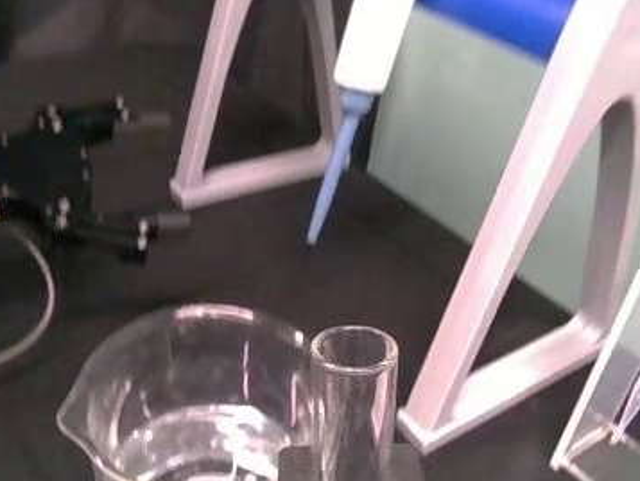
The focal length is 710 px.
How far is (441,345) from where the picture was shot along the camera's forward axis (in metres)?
0.37

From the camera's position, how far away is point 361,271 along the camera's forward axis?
0.52 metres

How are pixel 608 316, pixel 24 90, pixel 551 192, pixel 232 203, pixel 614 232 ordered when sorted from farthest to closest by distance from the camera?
pixel 24 90, pixel 232 203, pixel 608 316, pixel 614 232, pixel 551 192

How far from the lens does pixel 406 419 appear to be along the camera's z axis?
1.287 feet

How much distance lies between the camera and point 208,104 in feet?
1.74

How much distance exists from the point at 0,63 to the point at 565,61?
66.0 centimetres

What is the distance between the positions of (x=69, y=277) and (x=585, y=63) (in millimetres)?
348

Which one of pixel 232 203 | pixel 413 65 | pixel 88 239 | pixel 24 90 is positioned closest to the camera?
pixel 88 239

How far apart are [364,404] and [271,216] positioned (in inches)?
17.23

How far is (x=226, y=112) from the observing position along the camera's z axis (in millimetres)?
716

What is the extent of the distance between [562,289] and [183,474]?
0.67 m

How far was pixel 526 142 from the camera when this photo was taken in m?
0.32

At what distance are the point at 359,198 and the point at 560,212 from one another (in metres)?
0.35

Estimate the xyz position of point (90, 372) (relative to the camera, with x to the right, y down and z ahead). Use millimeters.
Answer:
(-84, 48, 255)

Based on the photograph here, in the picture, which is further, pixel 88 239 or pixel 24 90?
pixel 24 90

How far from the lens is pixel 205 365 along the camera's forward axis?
29.9cm

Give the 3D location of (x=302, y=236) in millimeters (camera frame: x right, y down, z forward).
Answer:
(-14, -4, 549)

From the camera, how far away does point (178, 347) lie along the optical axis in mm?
289

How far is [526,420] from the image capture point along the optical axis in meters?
0.41

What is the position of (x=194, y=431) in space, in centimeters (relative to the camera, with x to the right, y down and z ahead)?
(-5.6, 8.4, 31.0)

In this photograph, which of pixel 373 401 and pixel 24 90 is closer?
pixel 373 401

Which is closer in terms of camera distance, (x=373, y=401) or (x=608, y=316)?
(x=373, y=401)

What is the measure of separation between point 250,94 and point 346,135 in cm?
38.1
